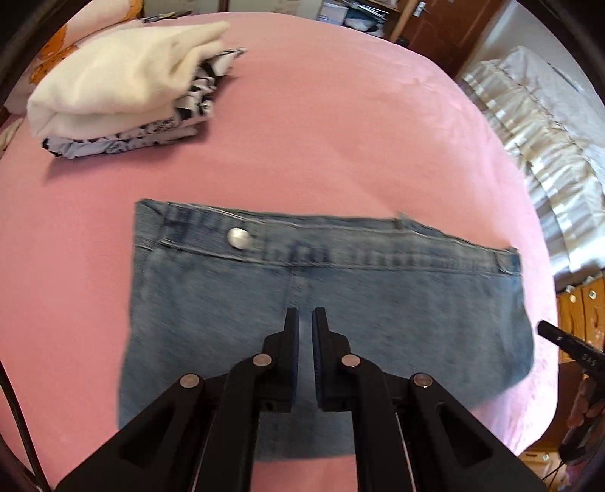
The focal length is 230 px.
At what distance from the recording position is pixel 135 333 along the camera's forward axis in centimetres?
14.4

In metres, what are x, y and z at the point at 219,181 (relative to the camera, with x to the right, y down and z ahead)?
(-0.086, -0.078, 0.228)

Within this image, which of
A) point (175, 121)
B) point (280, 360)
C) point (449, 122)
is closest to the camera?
point (280, 360)

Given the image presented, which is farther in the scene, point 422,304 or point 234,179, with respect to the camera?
point 234,179

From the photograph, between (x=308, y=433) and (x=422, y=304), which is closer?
(x=308, y=433)

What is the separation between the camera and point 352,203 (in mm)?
251

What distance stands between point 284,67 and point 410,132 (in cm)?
28.0

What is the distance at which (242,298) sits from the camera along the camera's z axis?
0.545 ft

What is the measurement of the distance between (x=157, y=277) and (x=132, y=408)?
4.56 inches

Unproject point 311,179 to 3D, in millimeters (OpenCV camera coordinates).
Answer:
(11, -86, 252)

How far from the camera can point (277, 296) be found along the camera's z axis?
171 mm

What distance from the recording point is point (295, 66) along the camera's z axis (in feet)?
1.22

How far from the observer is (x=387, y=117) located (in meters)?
0.35

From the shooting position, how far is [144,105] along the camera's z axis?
5.93 inches

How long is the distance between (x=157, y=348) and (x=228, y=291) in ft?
0.24

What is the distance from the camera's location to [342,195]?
25.2cm

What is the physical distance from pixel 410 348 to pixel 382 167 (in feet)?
0.74

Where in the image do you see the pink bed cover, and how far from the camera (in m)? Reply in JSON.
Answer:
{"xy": [340, 133], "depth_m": 0.297}
